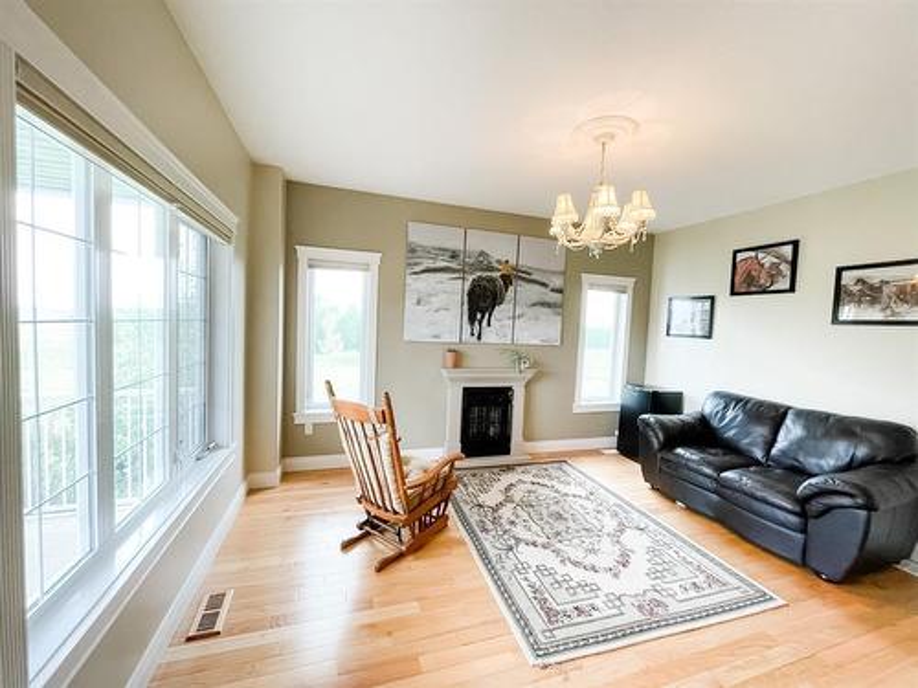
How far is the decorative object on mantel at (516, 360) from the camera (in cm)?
432.4
